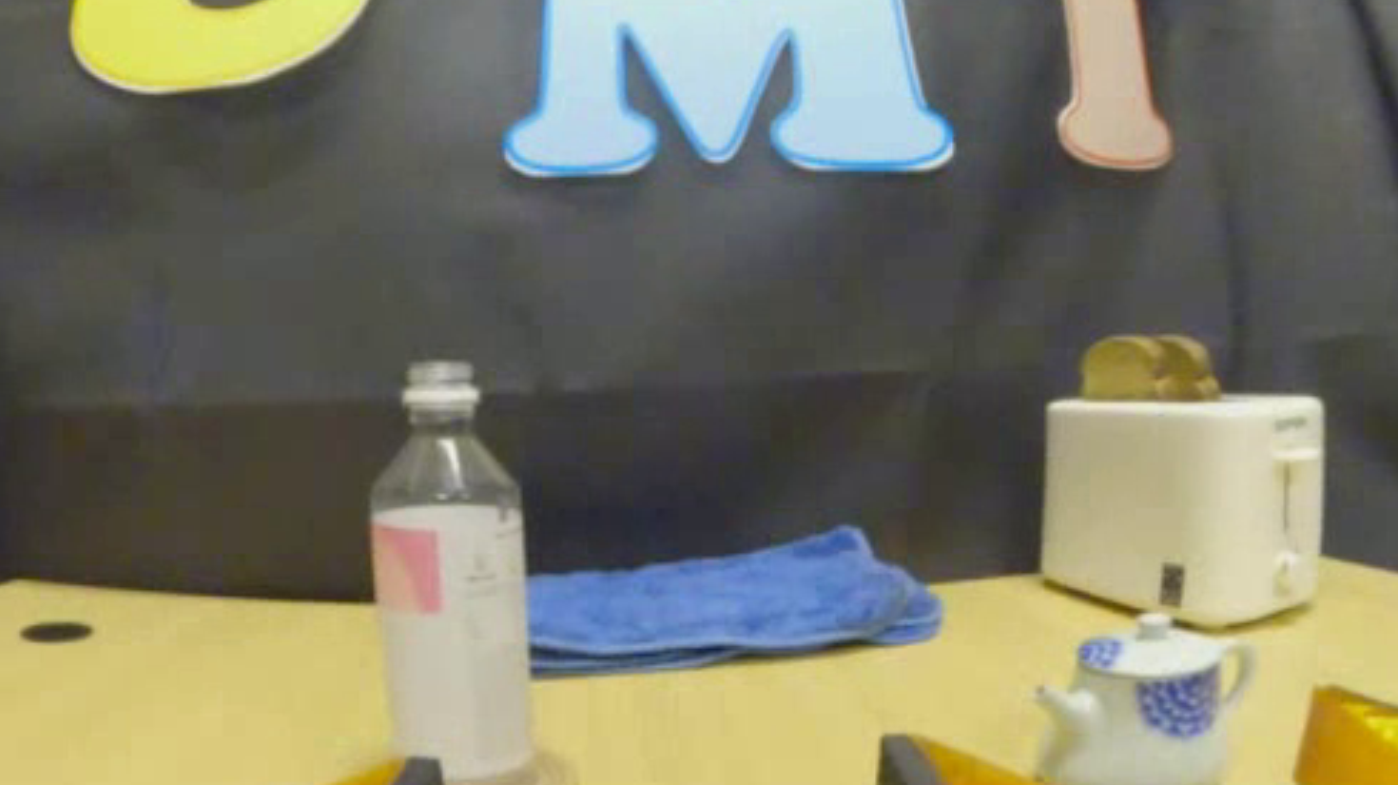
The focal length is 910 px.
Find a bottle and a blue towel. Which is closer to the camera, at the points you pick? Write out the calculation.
Bottle: pixel (449, 495), depth ~ 35.0 cm
Blue towel: pixel (677, 615), depth ~ 57.6 cm
Depths: 35.0 < 57.6
Closer: bottle
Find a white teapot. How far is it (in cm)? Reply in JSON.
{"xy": [1134, 752], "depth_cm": 28.1}
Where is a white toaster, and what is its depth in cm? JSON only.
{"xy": [1171, 472], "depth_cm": 53.6}
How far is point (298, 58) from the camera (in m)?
0.71
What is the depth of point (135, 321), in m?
0.69
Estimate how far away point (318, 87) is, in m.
0.71
